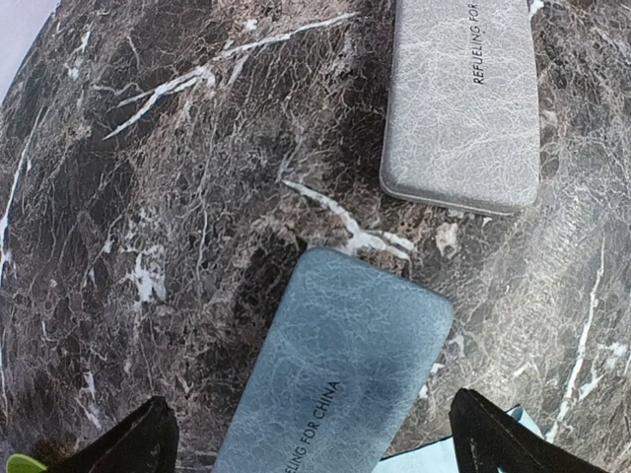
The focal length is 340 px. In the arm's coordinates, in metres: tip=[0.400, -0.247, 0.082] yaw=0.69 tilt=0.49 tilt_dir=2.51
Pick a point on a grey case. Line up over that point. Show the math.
Grey case: at (358, 334)
Going straight down, the gripper lands at: (325, 381)
Gap right in the picture ≈ 0.012 m
Gap up in the picture ≈ 0.019 m
Picture right, in the arm's axes = (cos(yaw), sin(yaw)) = (cos(0.69), sin(0.69)) = (0.771, 0.637)
Picture up, in the arm's axes = (-sin(yaw), cos(yaw)) = (-0.637, 0.771)
Move = gap right * picture right + gap up * picture up = 0.012 * (0.771, 0.637) + 0.019 * (-0.637, 0.771) = (-0.003, 0.022) m
Goal = tip + move = (0.400, -0.247) + (-0.003, 0.022) = (0.397, -0.225) m
Distance to move = sqrt((-0.003)^2 + 0.022^2) = 0.022 m
Lined up to begin with (within 0.02 m)? 0.022 >= 0.02, so no
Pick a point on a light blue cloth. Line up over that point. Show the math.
Light blue cloth: at (435, 457)
Going straight down, the gripper lands at: (325, 381)
Gap right in the picture ≈ 0.055 m
Gap up in the picture ≈ -0.062 m
Picture right, in the arm's axes = (cos(yaw), sin(yaw)) = (cos(0.69), sin(0.69)) = (0.771, 0.637)
Picture up, in the arm's axes = (-sin(yaw), cos(yaw)) = (-0.637, 0.771)
Move = gap right * picture right + gap up * picture up = 0.055 * (0.771, 0.637) + (-0.062) * (-0.637, 0.771) = (0.082, -0.013) m
Goal = tip + move = (0.400, -0.247) + (0.082, -0.013) = (0.482, -0.260) m
Distance to move = sqrt(0.082^2 + (-0.013)^2) = 0.083 m
Lined up to begin with (within 0.02 m)? 0.083 >= 0.02, so no
